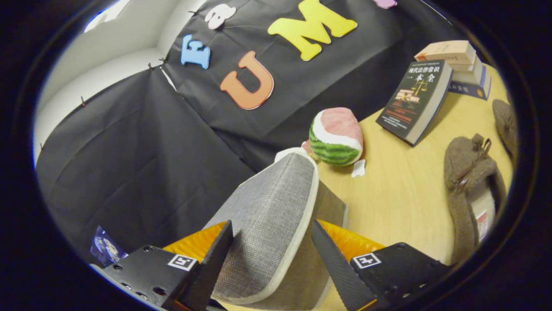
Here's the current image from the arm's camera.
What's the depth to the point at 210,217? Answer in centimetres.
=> around 81.9 centimetres
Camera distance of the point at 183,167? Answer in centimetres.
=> around 84.1 centimetres
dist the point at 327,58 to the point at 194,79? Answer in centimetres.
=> around 86.3 centimetres
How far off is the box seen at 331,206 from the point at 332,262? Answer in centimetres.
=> around 17.7 centimetres
